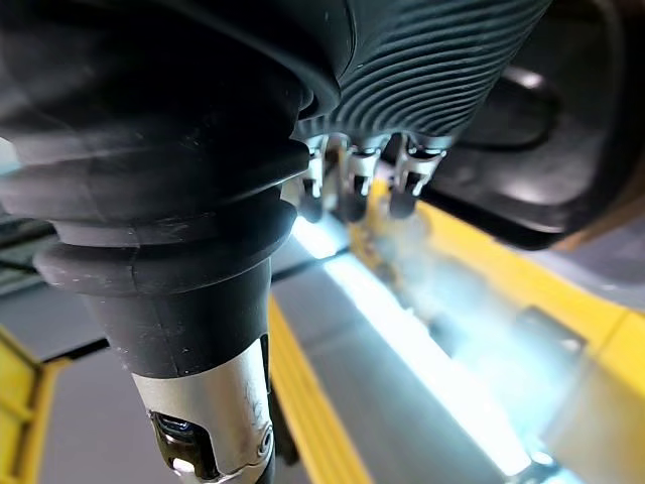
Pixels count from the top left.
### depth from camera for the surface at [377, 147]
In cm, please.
Its depth is about 15.3 cm.

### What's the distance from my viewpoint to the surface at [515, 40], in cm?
Roughly 7.7 cm from the viewpoint.

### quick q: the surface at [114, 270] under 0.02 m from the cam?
No.

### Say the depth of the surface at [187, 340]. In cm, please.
6.4 cm, roughly.

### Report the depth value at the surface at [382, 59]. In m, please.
I'd estimate 0.074 m.

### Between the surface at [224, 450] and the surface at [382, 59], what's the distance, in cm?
I'd say 10.6 cm.

